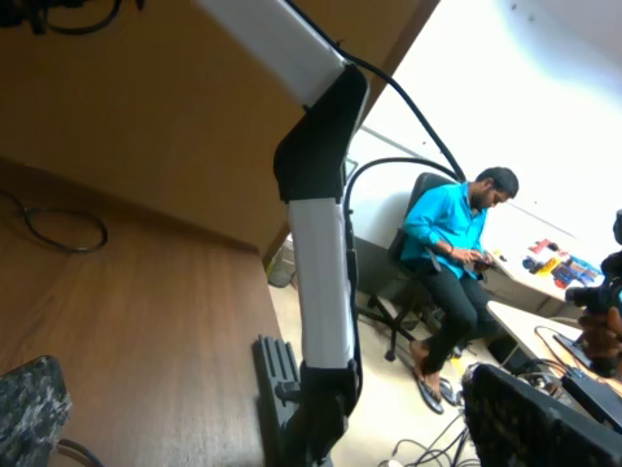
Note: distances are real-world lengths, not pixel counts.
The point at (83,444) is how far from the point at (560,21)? about 107.9 inches
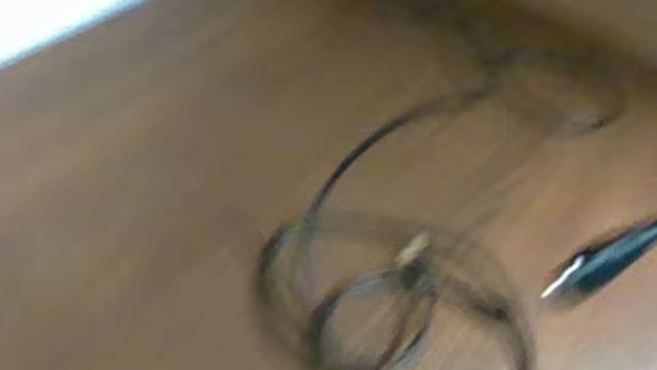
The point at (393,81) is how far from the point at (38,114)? about 13.0 inches
